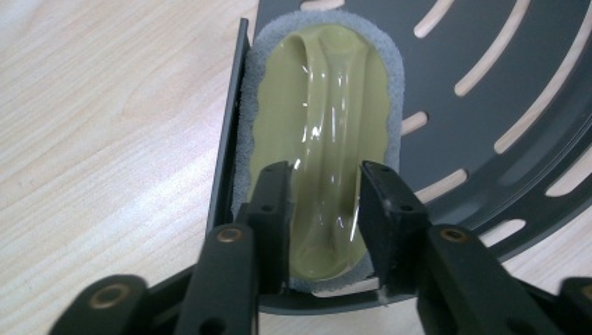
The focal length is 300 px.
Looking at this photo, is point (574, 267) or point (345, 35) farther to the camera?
point (574, 267)

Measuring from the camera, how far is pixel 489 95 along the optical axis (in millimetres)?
175

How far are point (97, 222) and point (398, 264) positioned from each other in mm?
161

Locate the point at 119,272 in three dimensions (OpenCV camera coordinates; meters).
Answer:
(-0.097, 0.058, 0.166)

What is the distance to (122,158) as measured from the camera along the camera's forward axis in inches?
6.51

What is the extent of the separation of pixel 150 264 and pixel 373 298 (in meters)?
0.120

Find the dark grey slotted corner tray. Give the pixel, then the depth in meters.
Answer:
(503, 77), 0.175 meters

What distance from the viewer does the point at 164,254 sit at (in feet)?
0.547

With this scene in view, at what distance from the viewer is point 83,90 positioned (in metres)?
0.164

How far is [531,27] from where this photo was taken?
17.6cm

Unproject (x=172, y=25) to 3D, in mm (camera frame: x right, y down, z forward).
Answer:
(-68, -78, 166)

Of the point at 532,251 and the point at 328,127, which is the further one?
the point at 532,251

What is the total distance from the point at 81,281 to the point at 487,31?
10.61 inches

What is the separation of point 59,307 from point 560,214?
25.9 centimetres

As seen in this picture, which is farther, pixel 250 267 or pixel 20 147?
pixel 20 147

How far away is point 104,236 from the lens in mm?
165

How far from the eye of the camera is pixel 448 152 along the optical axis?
0.174m

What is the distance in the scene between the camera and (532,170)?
174 mm
